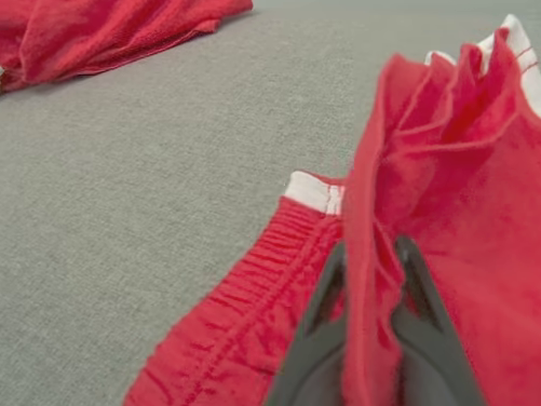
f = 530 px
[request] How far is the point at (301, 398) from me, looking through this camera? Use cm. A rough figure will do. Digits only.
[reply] 7
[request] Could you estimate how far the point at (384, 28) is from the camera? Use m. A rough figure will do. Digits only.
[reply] 0.37
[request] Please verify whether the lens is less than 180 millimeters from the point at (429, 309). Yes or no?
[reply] Yes
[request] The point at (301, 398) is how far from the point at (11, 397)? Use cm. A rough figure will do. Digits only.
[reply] 21
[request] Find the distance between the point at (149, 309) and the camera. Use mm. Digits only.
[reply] 239
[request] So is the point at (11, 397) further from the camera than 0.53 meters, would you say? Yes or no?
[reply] No
